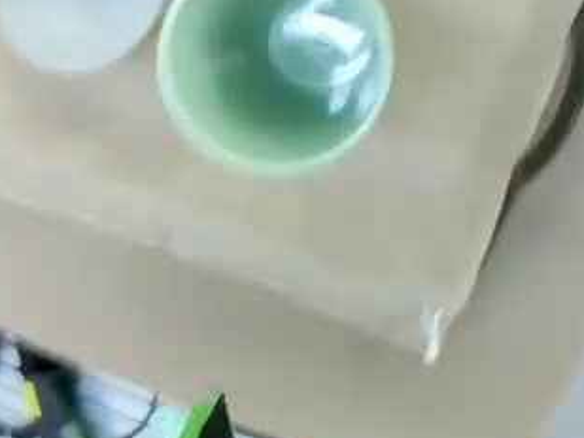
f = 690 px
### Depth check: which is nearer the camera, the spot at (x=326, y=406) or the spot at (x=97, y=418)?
the spot at (x=326, y=406)

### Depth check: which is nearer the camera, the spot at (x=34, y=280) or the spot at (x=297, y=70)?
the spot at (x=297, y=70)

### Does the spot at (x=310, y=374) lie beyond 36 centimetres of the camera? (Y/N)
Y

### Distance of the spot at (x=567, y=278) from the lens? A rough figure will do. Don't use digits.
forty-three centimetres

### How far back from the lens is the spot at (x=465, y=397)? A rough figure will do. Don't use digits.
forty-seven centimetres

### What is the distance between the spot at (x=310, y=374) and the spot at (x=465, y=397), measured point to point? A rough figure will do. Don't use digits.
eleven centimetres

